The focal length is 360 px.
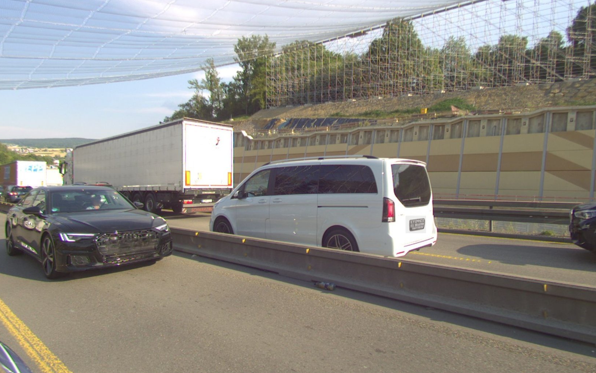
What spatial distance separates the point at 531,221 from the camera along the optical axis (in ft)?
30.9

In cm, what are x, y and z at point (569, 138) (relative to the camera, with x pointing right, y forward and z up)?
(3293, 4383, 568)

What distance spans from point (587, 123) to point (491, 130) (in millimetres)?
10486

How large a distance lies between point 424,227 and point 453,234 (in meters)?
1.28

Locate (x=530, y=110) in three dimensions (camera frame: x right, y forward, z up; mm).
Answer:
(31136, 48462, 9864)

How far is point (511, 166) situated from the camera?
47.5 metres

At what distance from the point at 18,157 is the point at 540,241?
45821mm

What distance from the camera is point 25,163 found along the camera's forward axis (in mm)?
38508

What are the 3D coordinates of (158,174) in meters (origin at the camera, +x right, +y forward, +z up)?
(-6.16, 16.13, 0.53)

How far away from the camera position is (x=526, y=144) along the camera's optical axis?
46.6 m

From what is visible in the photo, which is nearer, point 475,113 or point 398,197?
point 398,197

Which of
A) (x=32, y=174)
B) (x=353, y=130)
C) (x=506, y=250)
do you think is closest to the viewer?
(x=506, y=250)

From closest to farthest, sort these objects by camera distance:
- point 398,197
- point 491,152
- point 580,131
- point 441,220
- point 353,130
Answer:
point 398,197, point 441,220, point 580,131, point 491,152, point 353,130

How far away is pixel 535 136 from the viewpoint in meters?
46.1

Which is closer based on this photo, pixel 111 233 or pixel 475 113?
pixel 111 233

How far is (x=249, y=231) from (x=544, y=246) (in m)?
6.54

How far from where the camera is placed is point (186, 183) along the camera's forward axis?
49.1ft

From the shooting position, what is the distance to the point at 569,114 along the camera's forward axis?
4437 cm

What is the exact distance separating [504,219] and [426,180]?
5633mm

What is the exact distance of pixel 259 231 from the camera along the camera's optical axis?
24.1 ft

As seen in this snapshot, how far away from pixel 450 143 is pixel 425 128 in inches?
207

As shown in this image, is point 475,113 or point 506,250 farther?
point 475,113

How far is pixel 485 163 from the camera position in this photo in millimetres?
49543
